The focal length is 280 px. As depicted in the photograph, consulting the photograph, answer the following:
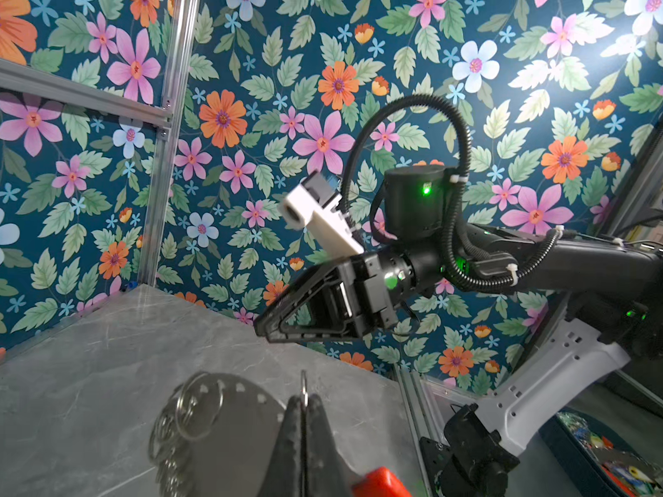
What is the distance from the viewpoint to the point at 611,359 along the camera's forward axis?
37.0 cm

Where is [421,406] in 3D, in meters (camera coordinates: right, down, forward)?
(0.208, 0.347, 0.672)

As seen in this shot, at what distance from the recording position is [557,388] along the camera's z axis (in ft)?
1.286

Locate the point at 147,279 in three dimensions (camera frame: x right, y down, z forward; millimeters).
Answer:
(-509, 81, 727)

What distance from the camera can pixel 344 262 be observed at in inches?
9.52

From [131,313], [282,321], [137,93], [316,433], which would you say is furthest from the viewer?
[131,313]

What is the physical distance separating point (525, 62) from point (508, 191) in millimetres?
240

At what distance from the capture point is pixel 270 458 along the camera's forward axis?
0.220ft

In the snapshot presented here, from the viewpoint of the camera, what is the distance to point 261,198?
0.696 metres

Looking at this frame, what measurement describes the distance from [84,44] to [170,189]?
327mm

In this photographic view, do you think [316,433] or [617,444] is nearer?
[316,433]

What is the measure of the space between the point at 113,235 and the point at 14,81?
0.339m

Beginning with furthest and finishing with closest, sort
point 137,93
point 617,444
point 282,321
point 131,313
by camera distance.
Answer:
point 617,444
point 131,313
point 137,93
point 282,321

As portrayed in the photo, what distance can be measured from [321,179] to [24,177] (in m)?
0.472

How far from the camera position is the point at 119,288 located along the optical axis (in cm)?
65.3

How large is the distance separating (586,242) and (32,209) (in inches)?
30.04

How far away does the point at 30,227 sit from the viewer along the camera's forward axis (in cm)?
41.0

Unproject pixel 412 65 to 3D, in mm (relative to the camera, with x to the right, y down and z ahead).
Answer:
(169, -363, 615)

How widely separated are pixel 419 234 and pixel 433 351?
0.597 m

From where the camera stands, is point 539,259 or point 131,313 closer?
point 539,259

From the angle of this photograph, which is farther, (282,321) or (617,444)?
(617,444)

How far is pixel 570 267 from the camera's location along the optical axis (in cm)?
31.7

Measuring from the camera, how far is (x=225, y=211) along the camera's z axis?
0.706 metres
